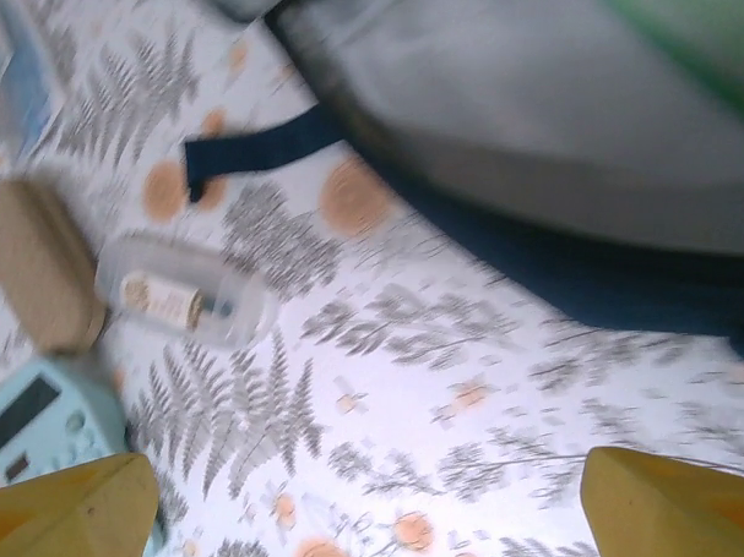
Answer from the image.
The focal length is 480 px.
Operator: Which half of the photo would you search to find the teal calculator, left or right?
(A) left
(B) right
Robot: (A)
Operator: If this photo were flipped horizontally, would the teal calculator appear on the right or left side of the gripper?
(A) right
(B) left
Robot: (A)
